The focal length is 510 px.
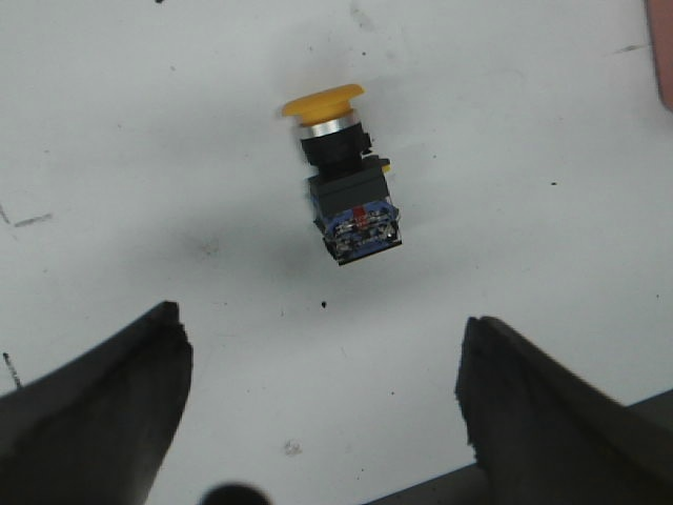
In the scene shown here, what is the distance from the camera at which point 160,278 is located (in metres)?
0.25

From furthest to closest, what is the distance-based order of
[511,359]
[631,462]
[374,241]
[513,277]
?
[513,277] > [374,241] > [511,359] > [631,462]

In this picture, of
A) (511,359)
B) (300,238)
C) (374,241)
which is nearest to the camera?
(511,359)

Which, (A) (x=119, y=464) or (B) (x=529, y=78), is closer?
(A) (x=119, y=464)

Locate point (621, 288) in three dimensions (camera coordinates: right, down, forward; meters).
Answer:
(0.161, 0.034, 0.294)

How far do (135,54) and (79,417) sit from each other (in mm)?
198

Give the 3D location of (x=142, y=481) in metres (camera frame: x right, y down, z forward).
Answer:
(-0.034, 0.044, 0.091)

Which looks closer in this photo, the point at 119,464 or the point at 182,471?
the point at 119,464

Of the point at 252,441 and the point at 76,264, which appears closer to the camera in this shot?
the point at 76,264

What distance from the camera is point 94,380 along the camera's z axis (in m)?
0.08

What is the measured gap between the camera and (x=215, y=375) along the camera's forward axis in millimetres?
258

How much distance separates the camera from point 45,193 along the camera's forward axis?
0.23m

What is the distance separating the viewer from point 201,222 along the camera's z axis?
246 millimetres

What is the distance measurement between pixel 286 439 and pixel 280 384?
0.100ft

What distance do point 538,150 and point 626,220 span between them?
6.7cm

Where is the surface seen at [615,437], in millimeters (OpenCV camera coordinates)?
(37, 28, 70)

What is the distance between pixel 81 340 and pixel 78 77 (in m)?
0.12

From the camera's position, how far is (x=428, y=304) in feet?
0.90

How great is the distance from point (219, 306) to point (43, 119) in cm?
11.4

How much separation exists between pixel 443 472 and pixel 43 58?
0.948 ft

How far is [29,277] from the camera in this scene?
0.23 m

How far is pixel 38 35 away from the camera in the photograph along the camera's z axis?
22.3cm

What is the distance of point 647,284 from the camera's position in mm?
297
